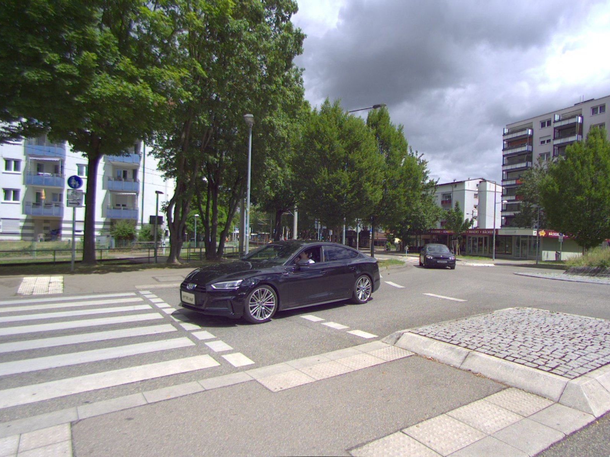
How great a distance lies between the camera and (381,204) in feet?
77.4

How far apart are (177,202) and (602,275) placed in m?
16.3

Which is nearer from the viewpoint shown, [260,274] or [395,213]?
[260,274]

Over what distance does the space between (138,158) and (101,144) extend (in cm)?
2736

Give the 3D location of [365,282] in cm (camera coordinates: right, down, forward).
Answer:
(141, 121, 869)

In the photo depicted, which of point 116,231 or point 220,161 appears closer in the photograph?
point 220,161

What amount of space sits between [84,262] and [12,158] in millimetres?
30779

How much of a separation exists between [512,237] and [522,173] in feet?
59.9

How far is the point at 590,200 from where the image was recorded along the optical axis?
26.9 meters

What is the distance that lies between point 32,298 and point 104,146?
7700mm

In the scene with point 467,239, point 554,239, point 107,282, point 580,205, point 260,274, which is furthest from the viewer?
point 467,239

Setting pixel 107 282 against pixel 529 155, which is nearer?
pixel 107 282

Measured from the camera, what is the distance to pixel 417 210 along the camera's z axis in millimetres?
51558

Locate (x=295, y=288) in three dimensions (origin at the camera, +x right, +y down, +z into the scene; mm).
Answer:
(-164, 1081, 7025)

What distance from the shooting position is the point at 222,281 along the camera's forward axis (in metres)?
6.83

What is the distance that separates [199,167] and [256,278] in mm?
14386

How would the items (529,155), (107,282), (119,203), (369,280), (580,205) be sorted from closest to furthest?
(369,280) → (107,282) → (580,205) → (119,203) → (529,155)

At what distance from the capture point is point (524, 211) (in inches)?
2194

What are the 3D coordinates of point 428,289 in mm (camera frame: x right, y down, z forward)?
(3350, 1583, 9988)

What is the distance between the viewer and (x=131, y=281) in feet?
34.8

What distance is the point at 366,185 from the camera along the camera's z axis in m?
15.3

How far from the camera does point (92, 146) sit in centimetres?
1484

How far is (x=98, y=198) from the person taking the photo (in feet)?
127
